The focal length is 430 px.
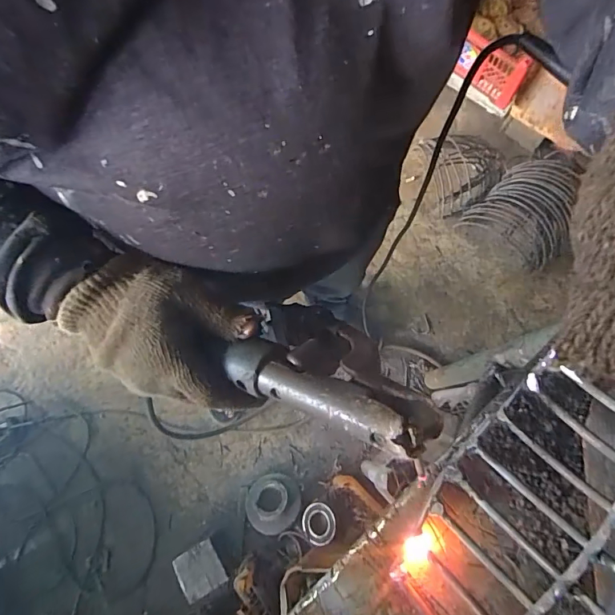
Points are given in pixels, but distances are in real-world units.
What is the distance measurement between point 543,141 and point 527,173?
0.199 metres

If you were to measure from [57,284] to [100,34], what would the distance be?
172 millimetres

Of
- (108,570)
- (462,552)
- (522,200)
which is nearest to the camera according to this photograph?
(462,552)

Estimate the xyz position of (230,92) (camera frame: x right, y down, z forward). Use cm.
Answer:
(-3.6, -10.1, 20.2)

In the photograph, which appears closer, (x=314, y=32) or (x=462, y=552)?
(x=314, y=32)

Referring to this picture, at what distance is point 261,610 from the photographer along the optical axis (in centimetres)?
91.6

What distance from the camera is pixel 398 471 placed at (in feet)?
3.151

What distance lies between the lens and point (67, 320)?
0.297 m

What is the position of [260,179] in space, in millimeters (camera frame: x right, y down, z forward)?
(-25, -69, 231)

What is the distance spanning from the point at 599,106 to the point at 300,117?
0.135 meters

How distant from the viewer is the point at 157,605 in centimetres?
98.4

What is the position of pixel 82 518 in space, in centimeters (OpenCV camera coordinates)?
(-56.2, 52.6, 107.3)

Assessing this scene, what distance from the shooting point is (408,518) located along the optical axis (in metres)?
0.264

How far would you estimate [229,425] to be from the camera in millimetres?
1119

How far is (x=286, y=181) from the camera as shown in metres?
0.237

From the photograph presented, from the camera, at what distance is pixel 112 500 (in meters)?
1.088

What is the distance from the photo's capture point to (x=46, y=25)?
154 millimetres

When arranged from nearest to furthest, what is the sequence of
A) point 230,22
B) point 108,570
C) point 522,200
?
1. point 230,22
2. point 108,570
3. point 522,200

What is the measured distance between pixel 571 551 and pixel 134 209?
0.329m

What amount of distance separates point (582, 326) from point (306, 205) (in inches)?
7.70

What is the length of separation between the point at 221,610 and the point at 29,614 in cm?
45.9

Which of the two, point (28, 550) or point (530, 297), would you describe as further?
point (530, 297)
